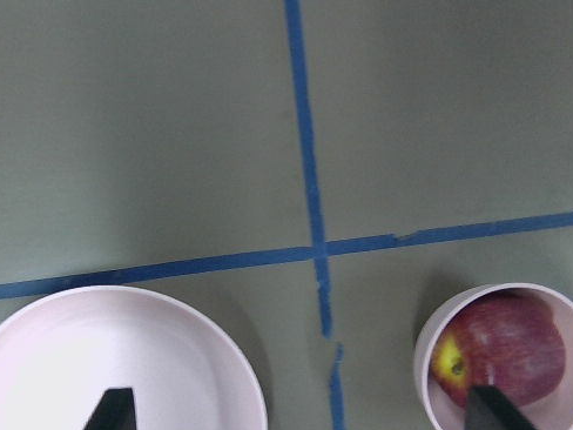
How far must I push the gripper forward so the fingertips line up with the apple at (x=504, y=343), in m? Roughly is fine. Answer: Something like 0.18m.
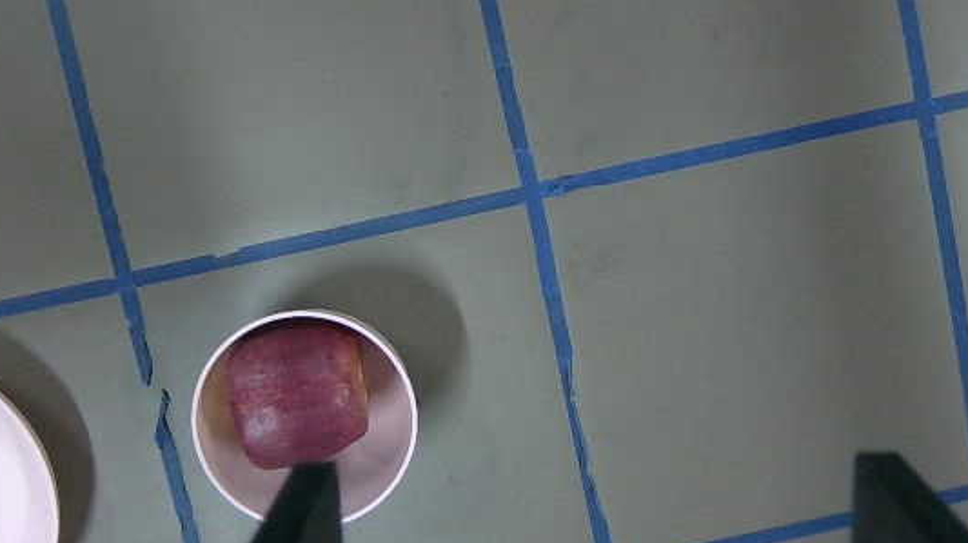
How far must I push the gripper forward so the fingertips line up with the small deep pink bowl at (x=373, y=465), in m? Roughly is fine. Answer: Something like 0.31m.
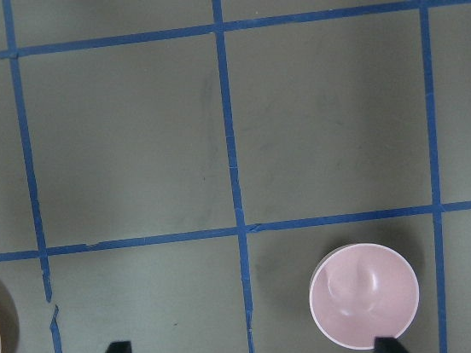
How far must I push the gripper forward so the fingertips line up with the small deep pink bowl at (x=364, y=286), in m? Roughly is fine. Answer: Something like 0.31m.
